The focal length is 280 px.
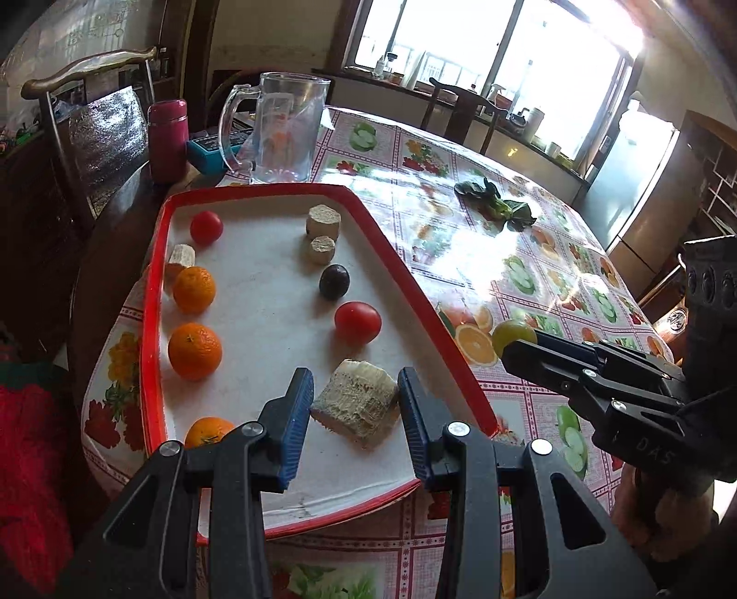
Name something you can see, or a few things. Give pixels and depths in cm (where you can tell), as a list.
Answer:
- pale root chunk (356,402): 10.2 cm
- glass jug (281,133)
- red-rimmed tray (155,294): 17.0 cm
- maroon flask (167,140): 30.2 cm

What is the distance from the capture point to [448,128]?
1.259 meters

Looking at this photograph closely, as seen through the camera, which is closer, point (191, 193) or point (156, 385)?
point (156, 385)

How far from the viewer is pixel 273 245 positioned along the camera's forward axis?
259mm

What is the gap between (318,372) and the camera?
0.621ft

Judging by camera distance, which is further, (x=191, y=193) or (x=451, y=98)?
(x=451, y=98)

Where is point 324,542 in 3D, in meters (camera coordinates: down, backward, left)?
(0.136, -0.118, 0.017)

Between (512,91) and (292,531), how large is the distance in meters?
2.040

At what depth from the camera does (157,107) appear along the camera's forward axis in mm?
262

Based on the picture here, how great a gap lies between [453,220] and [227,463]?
412mm

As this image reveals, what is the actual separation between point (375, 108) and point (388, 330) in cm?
158.6

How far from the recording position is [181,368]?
0.145 meters

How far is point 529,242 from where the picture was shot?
429 mm

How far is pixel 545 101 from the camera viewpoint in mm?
1145

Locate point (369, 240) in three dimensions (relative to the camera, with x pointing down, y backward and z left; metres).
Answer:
(-0.062, -0.282, -0.016)

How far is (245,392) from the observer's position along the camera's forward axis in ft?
0.545

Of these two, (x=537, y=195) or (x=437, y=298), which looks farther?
(x=537, y=195)

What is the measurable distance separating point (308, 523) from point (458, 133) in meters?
1.650
